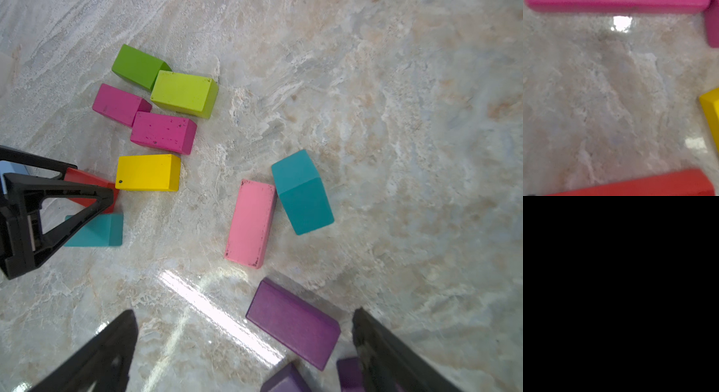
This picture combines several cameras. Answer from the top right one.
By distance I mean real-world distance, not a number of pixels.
The distance of point (638, 167) from point (556, 114) is about 0.04 m.
The direct distance between point (649, 107) and point (643, 24) works out to 0.03 m.
The camera sees point (614, 81) at a depth of 0.10 m.
From the lens, point (556, 114) is about 0.10 m away.
